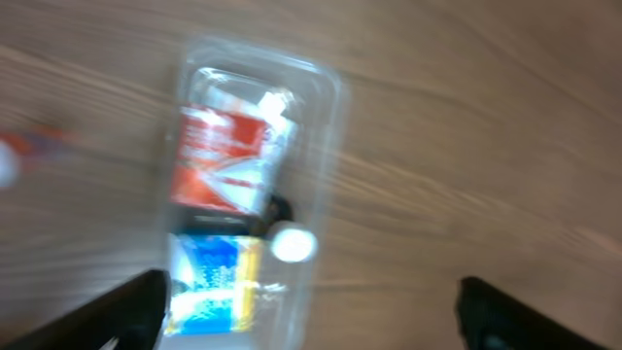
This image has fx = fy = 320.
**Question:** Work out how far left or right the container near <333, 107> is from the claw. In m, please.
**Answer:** right: 0.025 m

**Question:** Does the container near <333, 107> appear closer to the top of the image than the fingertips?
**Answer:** yes

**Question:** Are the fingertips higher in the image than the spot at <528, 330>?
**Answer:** yes

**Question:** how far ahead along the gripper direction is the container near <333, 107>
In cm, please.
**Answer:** 30.9 cm

